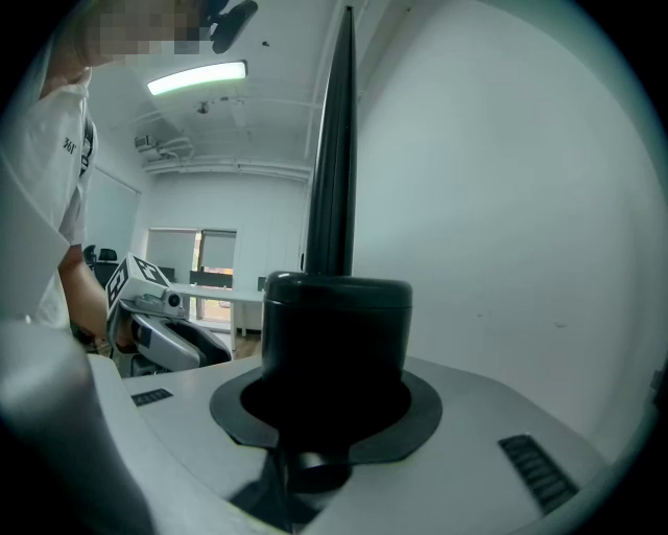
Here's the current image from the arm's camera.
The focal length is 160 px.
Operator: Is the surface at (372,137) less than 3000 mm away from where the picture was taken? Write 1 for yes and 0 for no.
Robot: 1
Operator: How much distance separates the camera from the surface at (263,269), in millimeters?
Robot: About 2633 mm.
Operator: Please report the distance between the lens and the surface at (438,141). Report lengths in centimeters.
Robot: About 56.7 cm.
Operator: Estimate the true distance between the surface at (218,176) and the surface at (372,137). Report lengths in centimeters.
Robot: About 289.3 cm.
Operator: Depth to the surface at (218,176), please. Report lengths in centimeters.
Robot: About 240.3 cm.
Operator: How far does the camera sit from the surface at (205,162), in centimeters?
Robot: About 197.2 cm.
